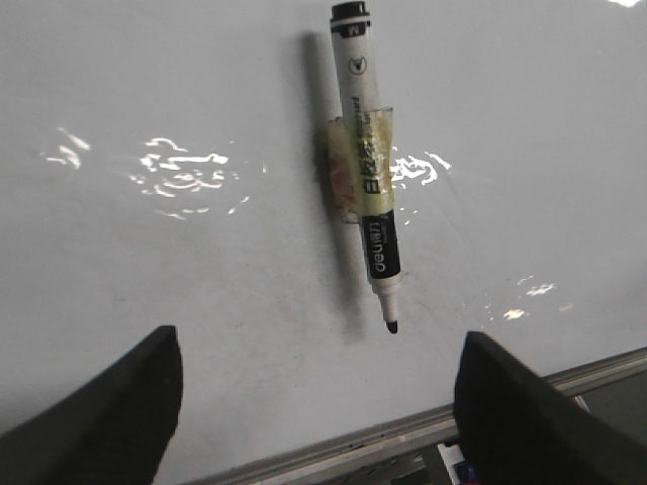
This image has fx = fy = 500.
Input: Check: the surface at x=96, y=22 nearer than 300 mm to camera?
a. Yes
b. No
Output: a
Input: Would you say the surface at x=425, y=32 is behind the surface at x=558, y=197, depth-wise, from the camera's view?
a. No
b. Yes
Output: a
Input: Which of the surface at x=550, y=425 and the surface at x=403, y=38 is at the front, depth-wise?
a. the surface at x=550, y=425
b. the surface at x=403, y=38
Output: a
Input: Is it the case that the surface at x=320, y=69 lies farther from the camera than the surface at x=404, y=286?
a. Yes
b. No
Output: b
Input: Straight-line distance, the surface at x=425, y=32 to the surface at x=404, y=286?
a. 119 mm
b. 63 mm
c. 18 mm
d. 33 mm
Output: a
